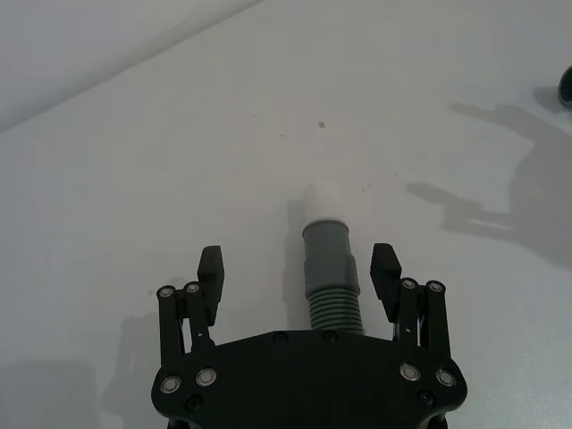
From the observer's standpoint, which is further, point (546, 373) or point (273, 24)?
point (273, 24)

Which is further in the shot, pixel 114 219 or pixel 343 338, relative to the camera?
pixel 114 219

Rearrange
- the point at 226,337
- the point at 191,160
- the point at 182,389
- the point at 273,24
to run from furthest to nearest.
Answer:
the point at 273,24 > the point at 191,160 > the point at 226,337 > the point at 182,389

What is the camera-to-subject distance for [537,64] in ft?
1.06

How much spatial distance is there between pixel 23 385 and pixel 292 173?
177mm

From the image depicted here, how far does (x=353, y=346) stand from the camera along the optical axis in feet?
0.35

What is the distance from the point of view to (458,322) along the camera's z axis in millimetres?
191

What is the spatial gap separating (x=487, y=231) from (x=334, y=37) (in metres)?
0.21

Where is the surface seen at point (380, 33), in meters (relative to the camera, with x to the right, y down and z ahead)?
(0.090, -0.172, 0.329)

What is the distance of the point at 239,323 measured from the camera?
0.17 m

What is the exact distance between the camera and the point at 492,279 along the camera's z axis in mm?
205

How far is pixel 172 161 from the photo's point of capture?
0.23 meters

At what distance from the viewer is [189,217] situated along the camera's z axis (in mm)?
207

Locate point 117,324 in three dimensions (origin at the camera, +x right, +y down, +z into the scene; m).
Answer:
(-0.084, 0.055, 0.175)

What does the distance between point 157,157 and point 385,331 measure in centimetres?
17.4

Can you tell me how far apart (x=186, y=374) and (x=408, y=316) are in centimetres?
8.0

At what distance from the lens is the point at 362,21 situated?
1.107ft
